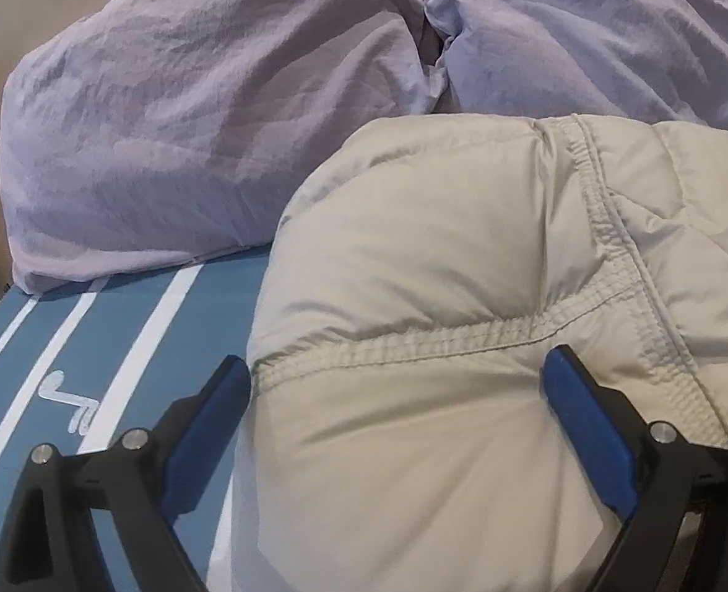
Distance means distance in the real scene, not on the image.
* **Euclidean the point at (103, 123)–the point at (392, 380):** 37.4 centimetres.
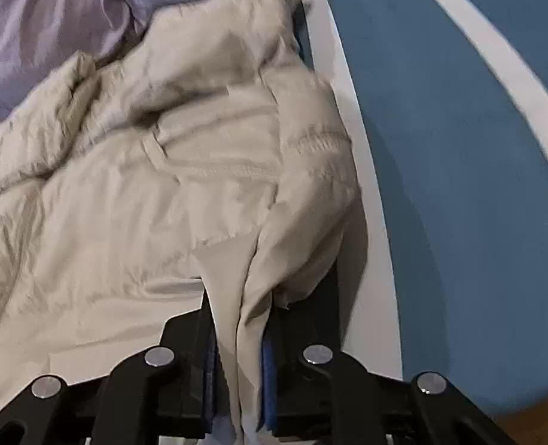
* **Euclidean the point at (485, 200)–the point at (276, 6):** 21.7 centimetres.
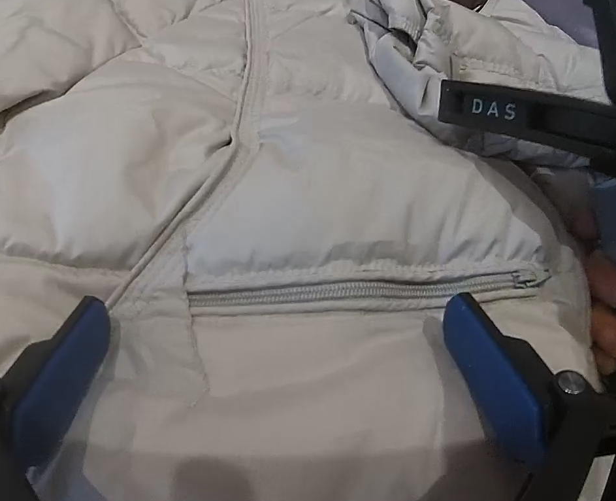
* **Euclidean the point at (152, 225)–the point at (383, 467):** 9.3 centimetres.
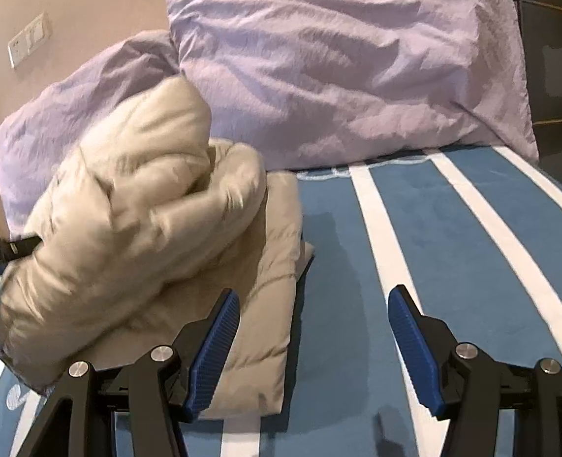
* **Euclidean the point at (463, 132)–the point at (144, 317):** 49.7 centimetres.
